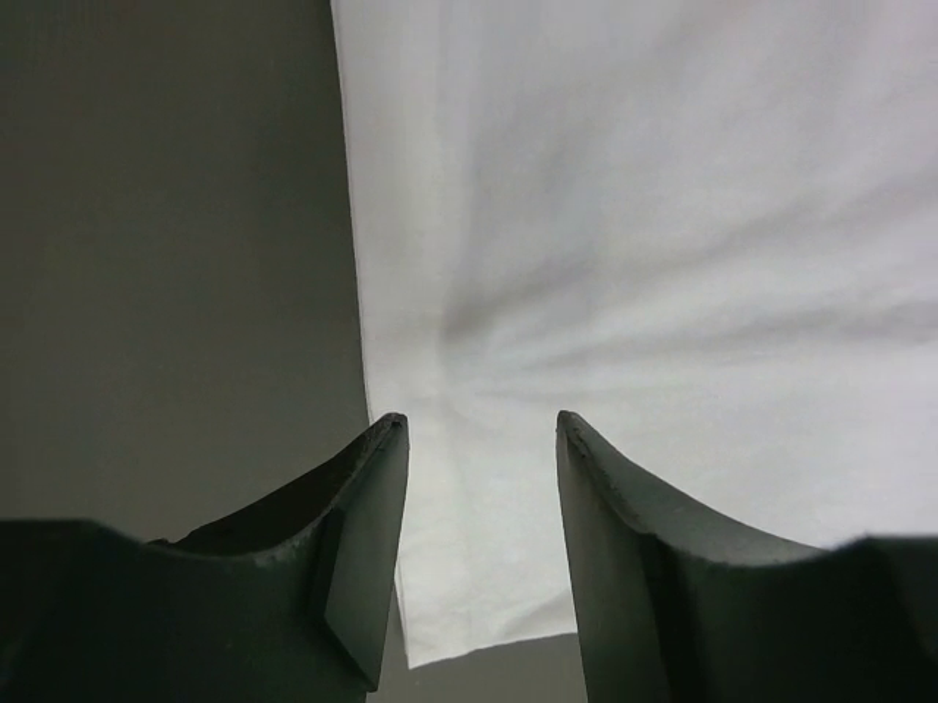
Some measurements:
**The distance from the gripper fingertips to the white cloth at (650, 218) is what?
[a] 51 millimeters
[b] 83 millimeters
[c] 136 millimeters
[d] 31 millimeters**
b

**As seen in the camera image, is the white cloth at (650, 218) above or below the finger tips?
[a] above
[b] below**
a

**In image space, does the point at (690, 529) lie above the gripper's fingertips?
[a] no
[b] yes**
a

